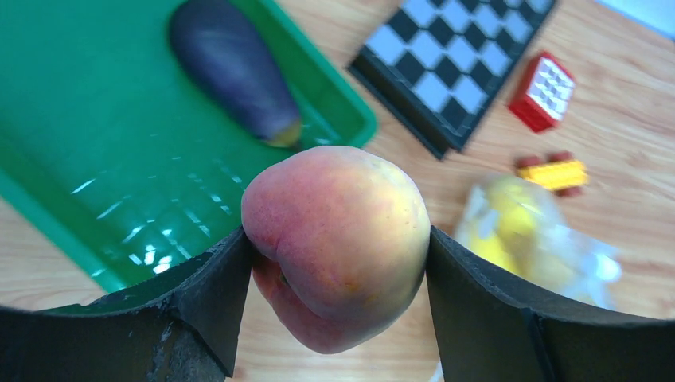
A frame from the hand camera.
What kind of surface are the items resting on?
They are on a light wooden surface, with one of them inside a tray.
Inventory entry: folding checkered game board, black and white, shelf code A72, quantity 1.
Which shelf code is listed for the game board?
Shelf code A72
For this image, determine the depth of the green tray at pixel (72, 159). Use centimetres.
about 27.5 centimetres
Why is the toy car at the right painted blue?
The small toy vehicle at the right is actually yellow, with reddish-brown wheels.
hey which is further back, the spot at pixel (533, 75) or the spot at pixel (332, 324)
the spot at pixel (533, 75)
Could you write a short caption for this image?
A gripper holds up a peach above a table scattered with toys and other items.
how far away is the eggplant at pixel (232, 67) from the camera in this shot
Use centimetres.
about 26.4 centimetres
